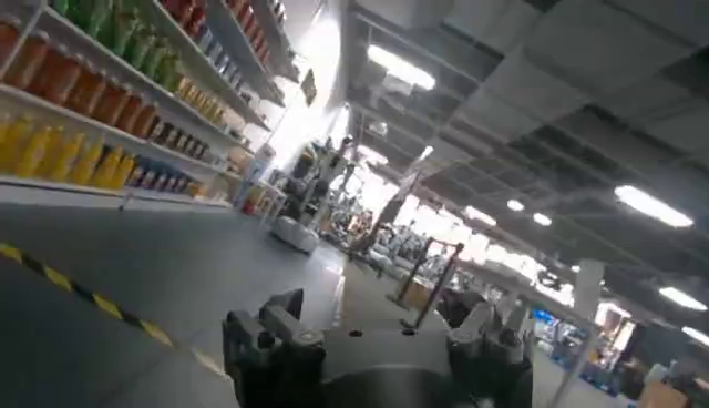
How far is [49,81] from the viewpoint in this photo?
1.427 m

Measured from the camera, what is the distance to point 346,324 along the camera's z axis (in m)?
2.915

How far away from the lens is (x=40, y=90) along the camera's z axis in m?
1.411

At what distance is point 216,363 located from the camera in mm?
1170

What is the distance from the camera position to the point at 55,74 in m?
1.430
